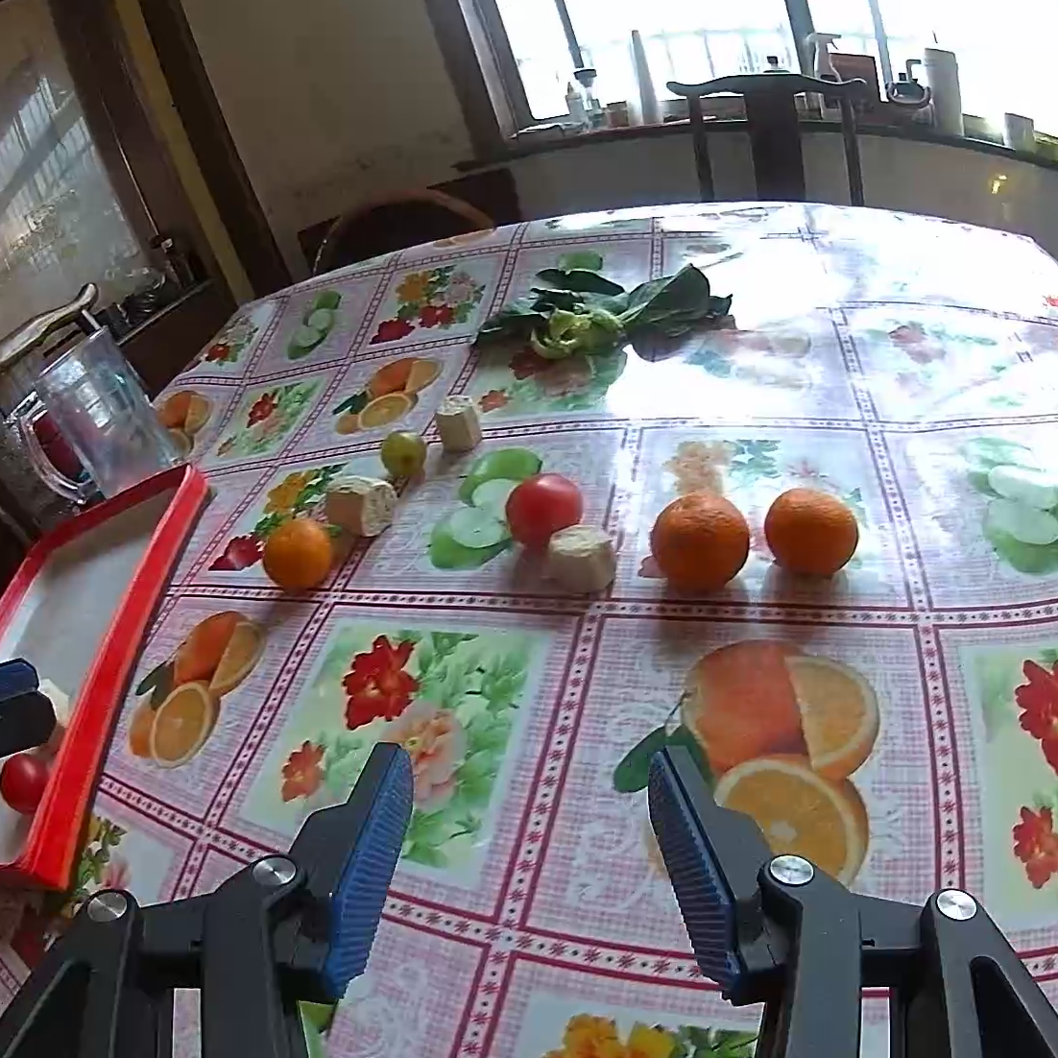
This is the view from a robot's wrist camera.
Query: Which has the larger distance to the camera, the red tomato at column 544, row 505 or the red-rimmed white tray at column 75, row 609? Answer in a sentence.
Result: I'd go with the red-rimmed white tray.
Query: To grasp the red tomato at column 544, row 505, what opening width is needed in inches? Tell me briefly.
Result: Looks like 1.3 inches.
